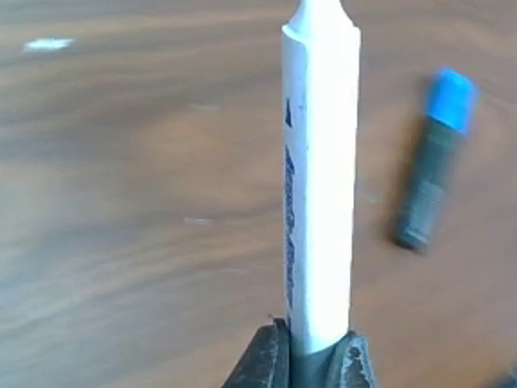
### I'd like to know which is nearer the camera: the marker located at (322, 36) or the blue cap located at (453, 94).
The marker

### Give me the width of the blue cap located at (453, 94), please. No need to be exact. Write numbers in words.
Twenty-seven millimetres

